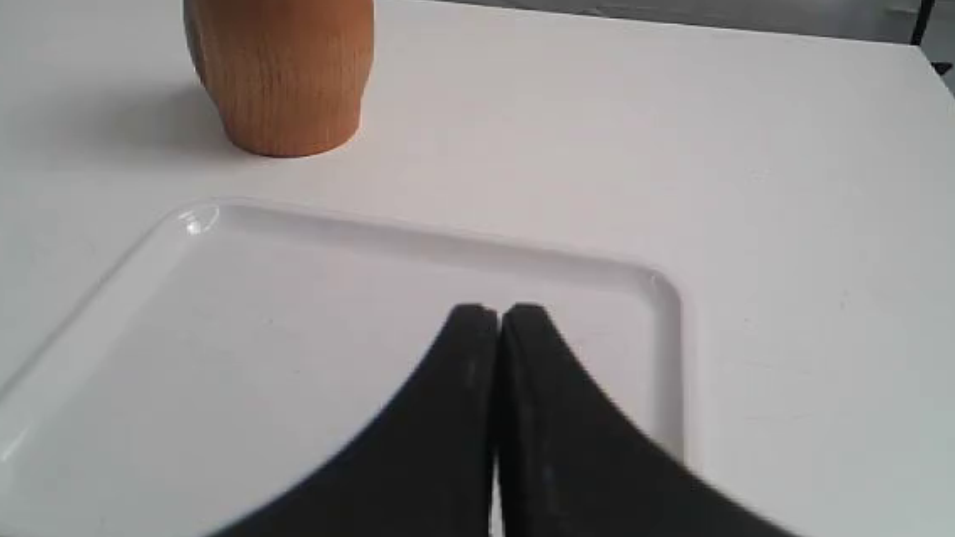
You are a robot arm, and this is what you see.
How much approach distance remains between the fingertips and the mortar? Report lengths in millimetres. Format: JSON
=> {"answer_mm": 335}
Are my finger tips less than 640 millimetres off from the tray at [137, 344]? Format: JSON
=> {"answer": true}
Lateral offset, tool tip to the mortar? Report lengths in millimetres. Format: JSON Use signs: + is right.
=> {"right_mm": -107}
